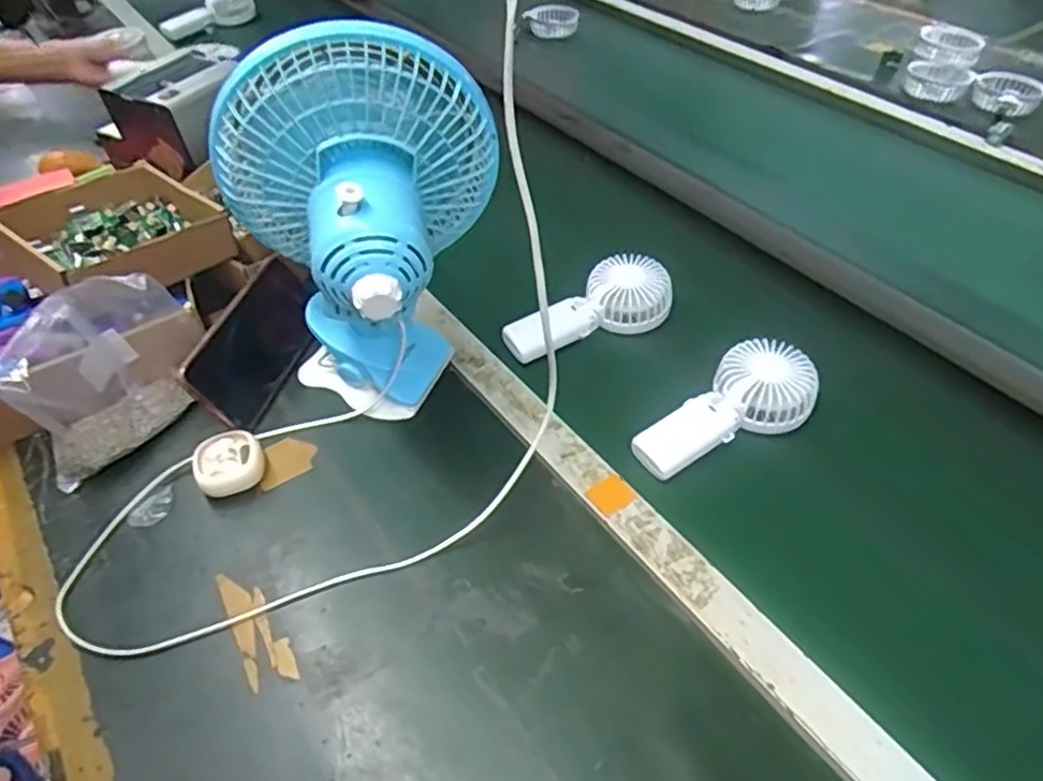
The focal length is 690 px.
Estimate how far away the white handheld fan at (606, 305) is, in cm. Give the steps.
Endpoints: (501, 332), (673, 286)
Actual size ≈ 18.1 cm
Apparent size = sqrt((673 - 501)^2 + (332 - 286)^2) = 178 px
Depth = focal length * actual size / apparent size = 690 * 18.1 / 178 = 70.2 cm
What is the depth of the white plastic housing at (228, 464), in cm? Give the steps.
Endpoints: (191, 464), (266, 464)
Actual size ≈ 6.5 cm
Apparent size = 266 - 191 = 75 px
Depth = focal length * actual size / apparent size = 690 * 6.5 / 75 = 59.8 cm
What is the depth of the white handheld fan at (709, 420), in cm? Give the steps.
Endpoints: (658, 479), (799, 348)
Actual size ≈ 16.8 cm
Apparent size = sqrt((799 - 658)^2 + (479 - 348)^2) = 192 px
Depth = focal length * actual size / apparent size = 690 * 16.8 / 192 = 60.4 cm
